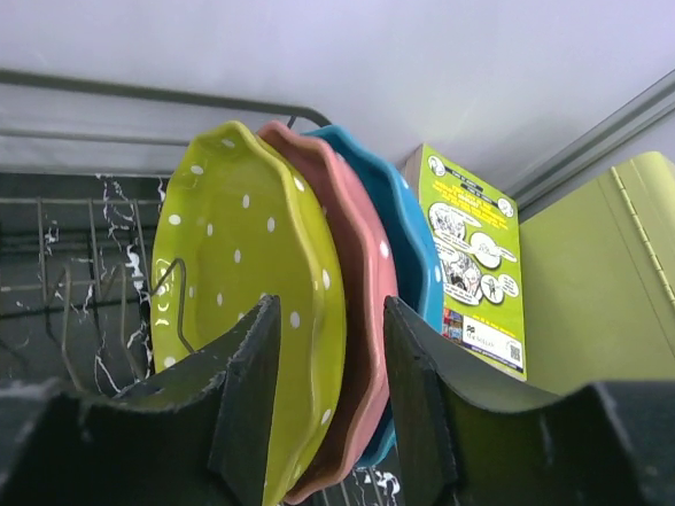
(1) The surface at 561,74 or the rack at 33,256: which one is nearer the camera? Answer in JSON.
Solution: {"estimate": "rack at 33,256"}
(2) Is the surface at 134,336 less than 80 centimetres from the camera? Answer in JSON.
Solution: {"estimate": true}
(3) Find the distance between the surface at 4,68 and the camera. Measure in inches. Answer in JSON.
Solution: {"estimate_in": 9.4}
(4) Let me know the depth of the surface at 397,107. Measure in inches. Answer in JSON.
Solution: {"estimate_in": 14.9}
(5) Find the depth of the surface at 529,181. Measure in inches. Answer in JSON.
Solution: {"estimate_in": 22.9}
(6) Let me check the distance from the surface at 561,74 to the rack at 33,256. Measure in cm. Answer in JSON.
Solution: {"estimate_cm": 44.9}
